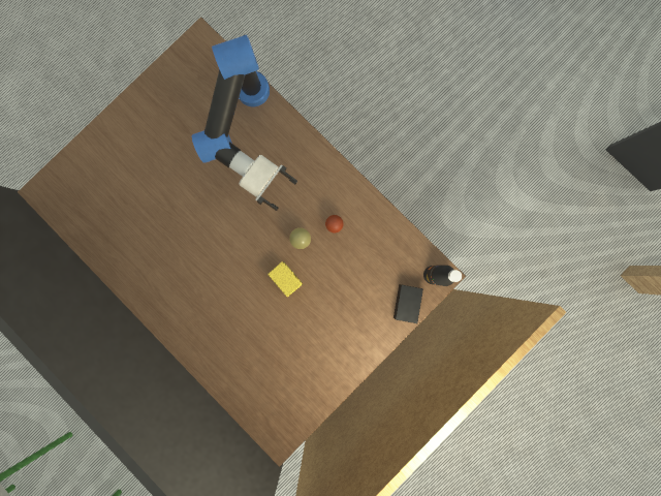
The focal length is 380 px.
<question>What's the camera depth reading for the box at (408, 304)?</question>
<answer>About 115.7 cm from the camera.</answer>
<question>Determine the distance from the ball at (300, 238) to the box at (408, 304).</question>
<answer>The distance is about 38.5 cm.</answer>
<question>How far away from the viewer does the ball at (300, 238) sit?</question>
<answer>115.3 cm.</answer>
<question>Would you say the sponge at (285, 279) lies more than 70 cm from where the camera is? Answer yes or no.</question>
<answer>Yes</answer>
